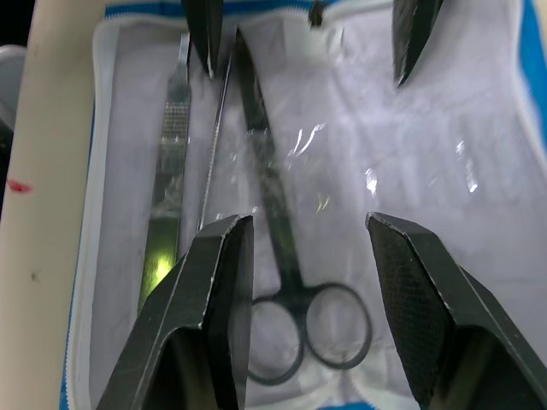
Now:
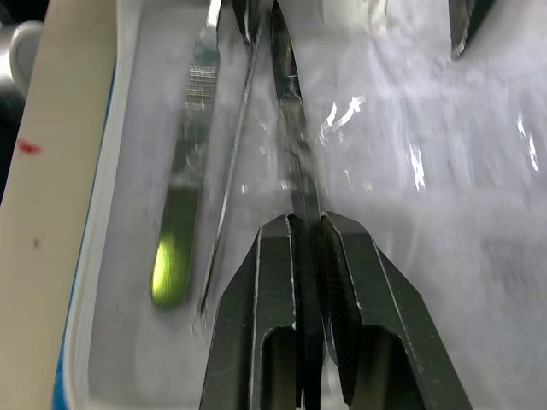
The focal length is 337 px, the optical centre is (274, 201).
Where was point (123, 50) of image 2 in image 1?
[101, 90]
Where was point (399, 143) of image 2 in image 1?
[356, 167]
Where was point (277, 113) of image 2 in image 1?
[246, 143]
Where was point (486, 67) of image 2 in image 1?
[430, 93]
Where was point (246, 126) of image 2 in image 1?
[218, 158]
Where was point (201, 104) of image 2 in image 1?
[176, 139]
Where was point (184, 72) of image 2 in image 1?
[160, 109]
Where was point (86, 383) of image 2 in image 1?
[88, 398]
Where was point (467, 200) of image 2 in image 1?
[416, 216]
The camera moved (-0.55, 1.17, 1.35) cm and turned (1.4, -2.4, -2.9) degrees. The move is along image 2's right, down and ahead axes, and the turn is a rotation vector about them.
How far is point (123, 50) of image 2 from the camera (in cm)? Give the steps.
In image 1: (101, 90)
Lens distortion: small
With the camera's turn undone = (101, 90) rotated by (-1.4, 2.4, 2.9) degrees = (125, 93)
Shift in y = 93 - 50 = 43 px
Pixels from centre = 93 - 201 = -108 px
Depth = (focal length * move down - pixels from centre * move ahead) / shift = (337 * 1.17 - (-108) * 1.35) / 43 = (394.29 - (-145.8)) / 43 = 540.09 / 43 = 12.6 cm
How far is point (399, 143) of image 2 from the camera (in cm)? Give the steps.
In image 1: (356, 167)
Lens distortion: small
With the camera's turn undone = (356, 167) rotated by (-1.4, 2.4, 2.9) degrees = (372, 180)
Shift in y = 180 - 143 = 37 px
Pixels from centre = 180 - 201 = -21 px
Depth = (focal length * move down - pixels from centre * move ahead) / shift = (337 * 1.17 - (-21) * 1.35) / 37 = (394.29 - (-28.35)) / 37 = 422.64 / 37 = 11.4 cm
